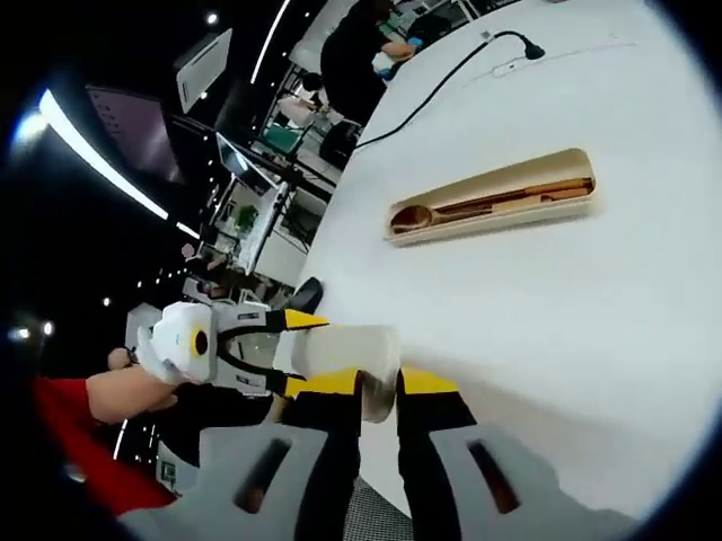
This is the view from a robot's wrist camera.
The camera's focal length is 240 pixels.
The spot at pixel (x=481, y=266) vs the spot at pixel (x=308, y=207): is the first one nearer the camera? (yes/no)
Yes.
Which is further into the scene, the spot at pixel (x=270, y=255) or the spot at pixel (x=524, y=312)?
spot at pixel (x=270, y=255)
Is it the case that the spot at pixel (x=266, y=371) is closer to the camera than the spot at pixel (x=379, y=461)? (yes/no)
No.
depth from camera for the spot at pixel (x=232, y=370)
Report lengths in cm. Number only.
20.2
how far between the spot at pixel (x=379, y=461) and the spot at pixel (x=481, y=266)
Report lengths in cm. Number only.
21.3
